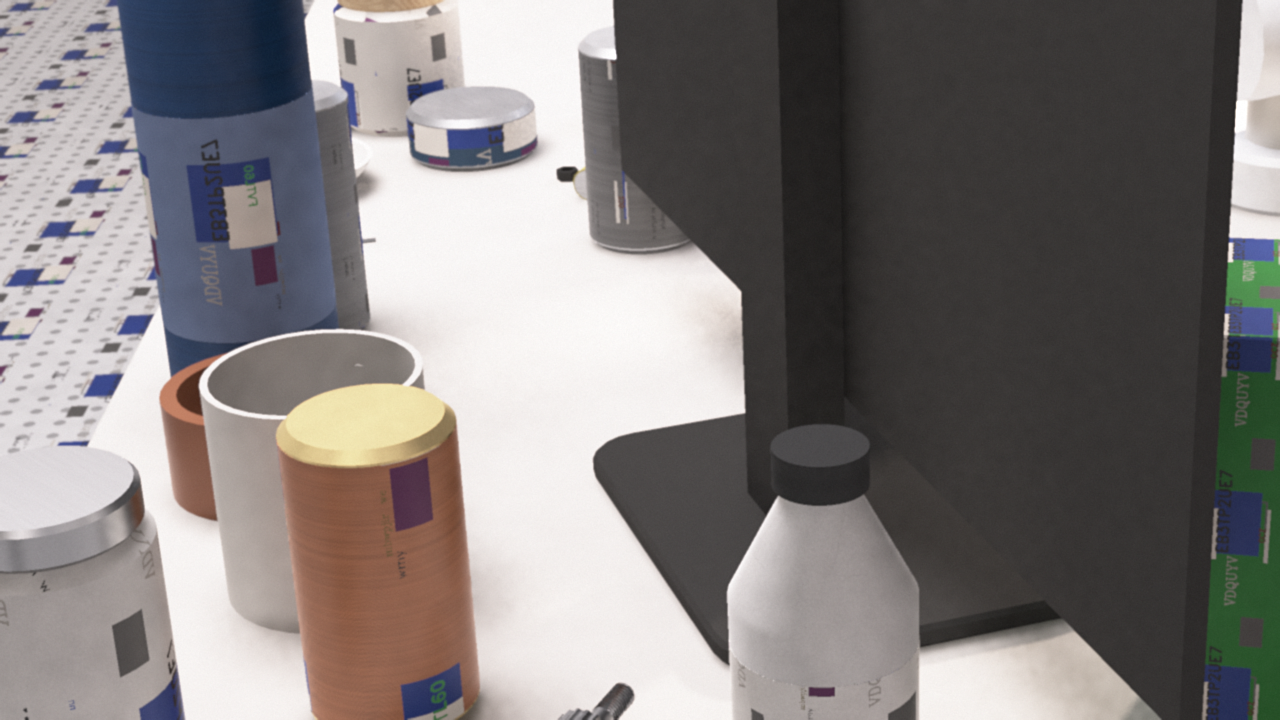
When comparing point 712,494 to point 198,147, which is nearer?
point 712,494

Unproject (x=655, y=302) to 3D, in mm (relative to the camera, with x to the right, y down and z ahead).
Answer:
(9, -32, 1250)

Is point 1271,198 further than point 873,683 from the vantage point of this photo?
Yes

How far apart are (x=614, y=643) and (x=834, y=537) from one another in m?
0.247

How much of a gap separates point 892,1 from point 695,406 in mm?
337

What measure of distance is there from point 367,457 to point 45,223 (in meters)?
2.827

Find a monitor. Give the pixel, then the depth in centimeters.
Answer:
(955, 297), 81.5 centimeters

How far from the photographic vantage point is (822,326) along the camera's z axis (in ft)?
3.040

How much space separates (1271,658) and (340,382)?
41.2 centimetres

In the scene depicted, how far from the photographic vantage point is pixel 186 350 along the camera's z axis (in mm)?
1133

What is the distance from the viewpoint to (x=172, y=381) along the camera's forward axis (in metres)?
1.060

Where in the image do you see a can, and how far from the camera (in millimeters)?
[472,128], 1460 millimeters

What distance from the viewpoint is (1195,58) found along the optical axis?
626 millimetres

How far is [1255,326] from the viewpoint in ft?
2.447

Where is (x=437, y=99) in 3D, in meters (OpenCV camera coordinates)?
(-0.134, -0.172, 1.507)

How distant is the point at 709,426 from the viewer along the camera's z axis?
42.34 inches

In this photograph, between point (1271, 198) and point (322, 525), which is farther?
point (1271, 198)

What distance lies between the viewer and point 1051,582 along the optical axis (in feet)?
2.541

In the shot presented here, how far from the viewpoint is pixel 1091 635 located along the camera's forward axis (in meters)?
0.750
